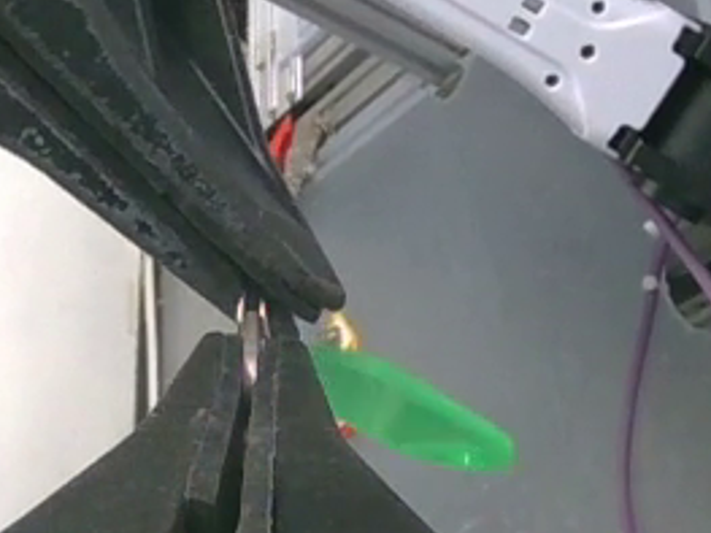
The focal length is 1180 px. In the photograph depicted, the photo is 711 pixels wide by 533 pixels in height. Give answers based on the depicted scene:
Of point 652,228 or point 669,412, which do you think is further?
point 652,228

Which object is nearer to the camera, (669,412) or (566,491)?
(669,412)

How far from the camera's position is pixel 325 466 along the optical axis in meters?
0.099

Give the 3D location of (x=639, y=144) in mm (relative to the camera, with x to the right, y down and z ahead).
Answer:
(118, -51, 495)

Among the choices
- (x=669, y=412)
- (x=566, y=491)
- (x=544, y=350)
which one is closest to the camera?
(x=669, y=412)

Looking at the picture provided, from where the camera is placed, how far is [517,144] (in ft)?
2.612

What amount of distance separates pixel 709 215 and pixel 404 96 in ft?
1.469

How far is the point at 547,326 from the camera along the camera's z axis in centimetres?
71.9

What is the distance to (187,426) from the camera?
10.7 centimetres

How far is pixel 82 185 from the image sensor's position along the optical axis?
149mm

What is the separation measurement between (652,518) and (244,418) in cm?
54.1

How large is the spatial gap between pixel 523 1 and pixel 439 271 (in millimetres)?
362

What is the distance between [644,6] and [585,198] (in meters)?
0.250

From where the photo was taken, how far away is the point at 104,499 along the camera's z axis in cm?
9.0

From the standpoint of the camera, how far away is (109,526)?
0.275ft

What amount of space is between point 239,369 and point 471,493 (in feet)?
2.027

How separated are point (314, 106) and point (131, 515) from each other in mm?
979

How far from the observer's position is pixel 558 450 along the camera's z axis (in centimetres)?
68.2

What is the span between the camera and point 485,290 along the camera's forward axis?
30.56 inches

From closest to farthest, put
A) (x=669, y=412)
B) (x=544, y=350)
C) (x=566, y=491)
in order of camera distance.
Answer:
1. (x=669, y=412)
2. (x=566, y=491)
3. (x=544, y=350)

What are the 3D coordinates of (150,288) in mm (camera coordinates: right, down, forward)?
(-539, 54, 3051)

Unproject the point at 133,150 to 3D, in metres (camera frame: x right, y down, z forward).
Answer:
(-0.028, -0.015, 0.147)
